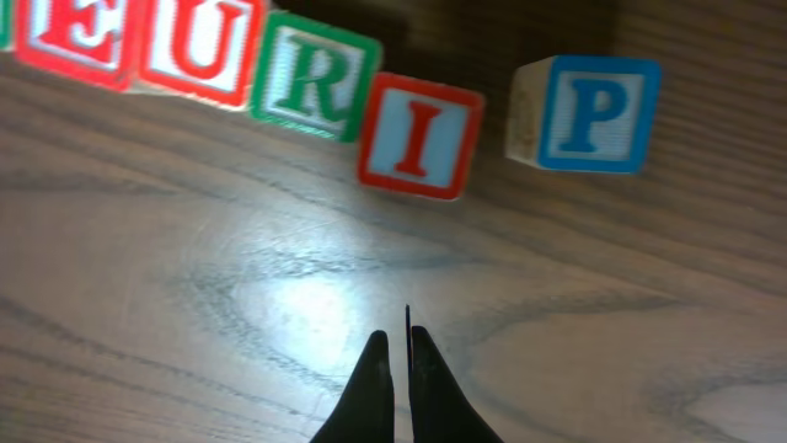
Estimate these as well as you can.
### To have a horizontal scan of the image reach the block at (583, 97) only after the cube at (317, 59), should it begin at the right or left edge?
left

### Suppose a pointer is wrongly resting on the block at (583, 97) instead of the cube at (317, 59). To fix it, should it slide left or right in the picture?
left

